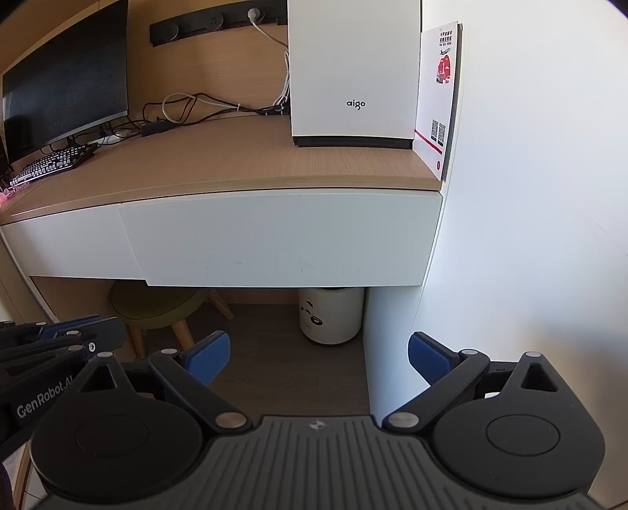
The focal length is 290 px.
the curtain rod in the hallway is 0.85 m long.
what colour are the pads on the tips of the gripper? blue
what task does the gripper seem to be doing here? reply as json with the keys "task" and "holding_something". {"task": "approaching a desk with drawers, exact goal unclear", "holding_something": false}
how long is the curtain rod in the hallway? the curtain rod in the hallway is 0.85 m long.
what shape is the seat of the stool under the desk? the stool's seat is round.
Which is the closer of the two, the closed white drawer at x=283, y=239 or the white bin at x=332, y=314? Answer in JSON. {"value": "closed white drawer"}
Is pixel x=433, y=355 further back in the scene than pixel x=459, y=344? Answer in JSON. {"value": false}
